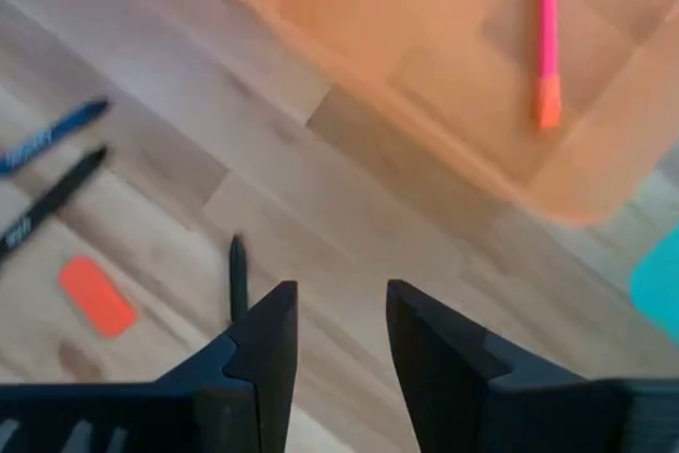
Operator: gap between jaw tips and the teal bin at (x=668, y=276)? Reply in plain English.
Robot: Right now, the teal bin at (x=668, y=276) is 7.2 inches from the gripper tips.
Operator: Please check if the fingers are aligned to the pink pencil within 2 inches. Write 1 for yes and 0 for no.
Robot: 0
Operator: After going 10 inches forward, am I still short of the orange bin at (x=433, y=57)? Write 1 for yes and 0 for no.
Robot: 0
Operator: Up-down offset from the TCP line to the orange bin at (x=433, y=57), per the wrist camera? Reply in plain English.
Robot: Measured in the wrist cam image, the orange bin at (x=433, y=57)'s vertical distance from the end effector's aim line is 2.6 inches up.
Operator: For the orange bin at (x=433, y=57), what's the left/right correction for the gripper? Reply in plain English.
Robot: The arm's lateral step to align the jaws with the orange bin at (x=433, y=57) is 2.2 inches right.
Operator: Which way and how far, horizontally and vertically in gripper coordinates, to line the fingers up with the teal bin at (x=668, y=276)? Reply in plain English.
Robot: To line the gripper up with the teal bin at (x=668, y=276) in its own frame, it should move 6.4 inches right and 1.3 inches down.
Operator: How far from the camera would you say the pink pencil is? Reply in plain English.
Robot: The camera is separated from the pink pencil by 8.2 inches.
